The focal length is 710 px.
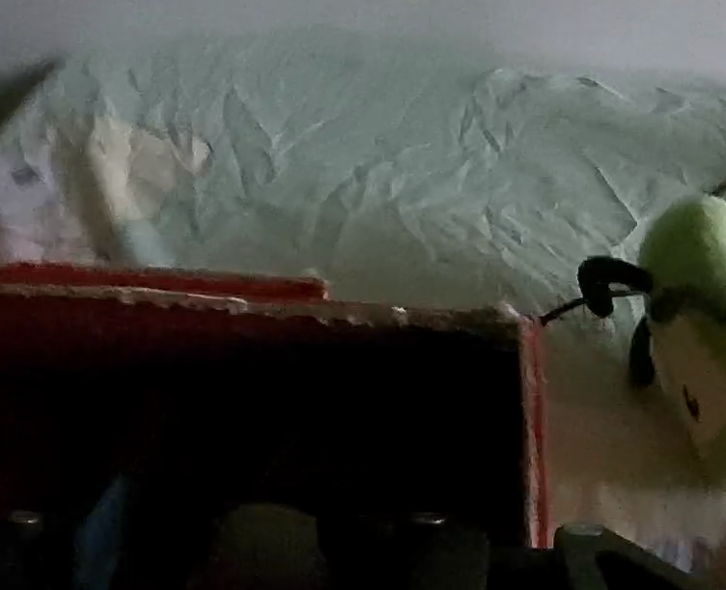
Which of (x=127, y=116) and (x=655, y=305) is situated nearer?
(x=655, y=305)

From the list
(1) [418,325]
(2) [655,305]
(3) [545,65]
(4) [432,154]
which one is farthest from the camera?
(3) [545,65]

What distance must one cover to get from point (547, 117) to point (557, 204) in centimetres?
8.5

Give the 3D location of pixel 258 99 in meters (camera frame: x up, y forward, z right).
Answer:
(0.130, 0.464, -0.067)

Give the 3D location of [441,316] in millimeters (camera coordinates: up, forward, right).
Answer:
(-5, 169, 19)

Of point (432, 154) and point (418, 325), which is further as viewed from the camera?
point (432, 154)

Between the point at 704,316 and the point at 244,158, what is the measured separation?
27.4cm

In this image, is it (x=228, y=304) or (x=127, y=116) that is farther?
(x=127, y=116)

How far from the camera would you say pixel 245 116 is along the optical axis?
0.450m

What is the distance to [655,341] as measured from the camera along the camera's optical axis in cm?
28.5

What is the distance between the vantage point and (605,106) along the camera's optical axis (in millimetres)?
459

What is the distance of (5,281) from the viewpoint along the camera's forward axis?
0.570 feet

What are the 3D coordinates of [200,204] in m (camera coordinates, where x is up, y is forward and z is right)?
(0.051, 0.389, -0.089)

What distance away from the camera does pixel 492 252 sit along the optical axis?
1.199 ft

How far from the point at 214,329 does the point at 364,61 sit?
1.204ft

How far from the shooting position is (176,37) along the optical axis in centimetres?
51.0

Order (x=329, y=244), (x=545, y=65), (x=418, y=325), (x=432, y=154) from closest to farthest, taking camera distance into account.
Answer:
(x=418, y=325)
(x=329, y=244)
(x=432, y=154)
(x=545, y=65)

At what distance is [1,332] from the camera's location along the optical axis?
0.187 meters

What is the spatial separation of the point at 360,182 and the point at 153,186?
4.70 inches

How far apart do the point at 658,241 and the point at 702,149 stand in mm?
188

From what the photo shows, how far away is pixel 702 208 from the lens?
278 millimetres

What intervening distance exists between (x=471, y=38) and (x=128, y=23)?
0.847 ft

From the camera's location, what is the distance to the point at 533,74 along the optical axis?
0.483 meters
